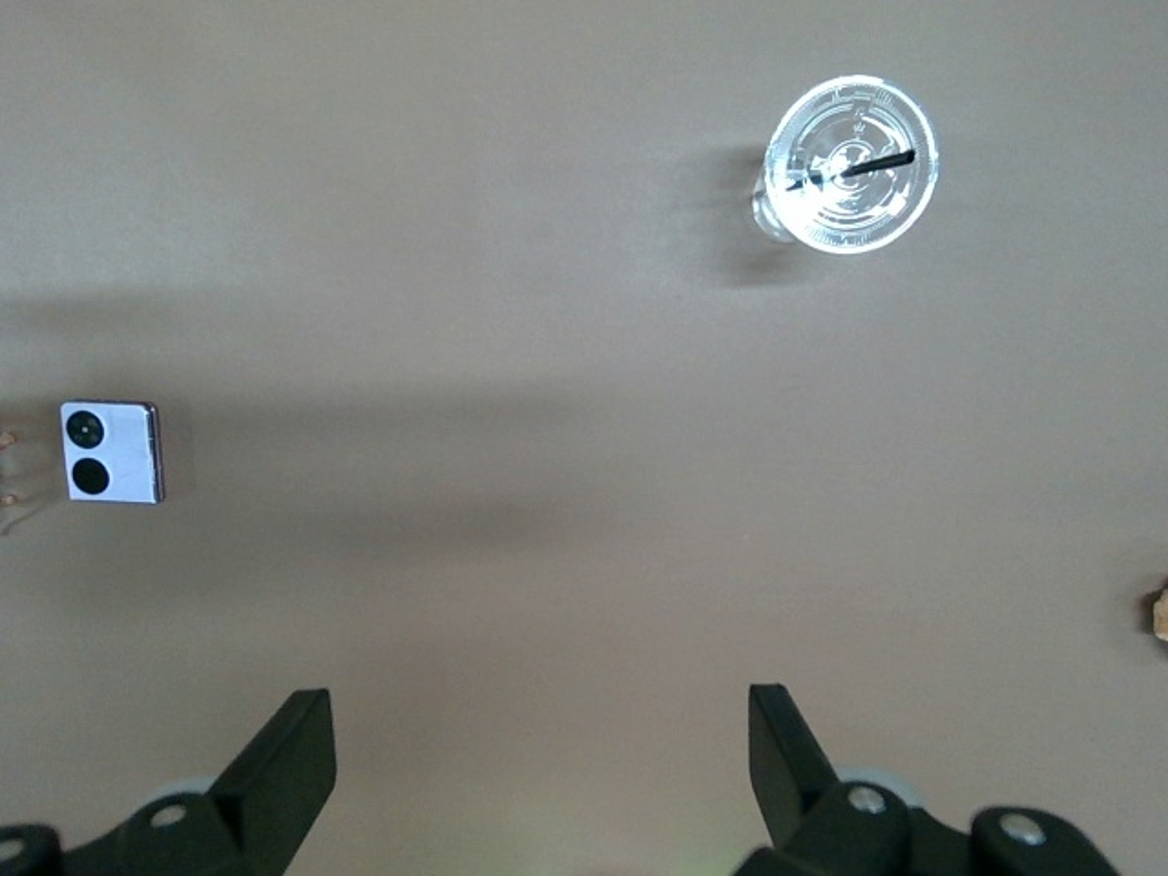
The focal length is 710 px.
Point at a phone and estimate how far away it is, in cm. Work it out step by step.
Location: (114, 455)
Edge pixels: (112, 402), (112, 502)
Size in the image = 502 - 402 = 100 px
Actual size ≈ 8.5 cm
Distance from the camera = focal length · actual size / size in the image = 710 · 8.5 / 100 = 60.4 cm
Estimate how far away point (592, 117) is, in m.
0.53
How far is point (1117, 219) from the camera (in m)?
0.53
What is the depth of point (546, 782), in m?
0.65
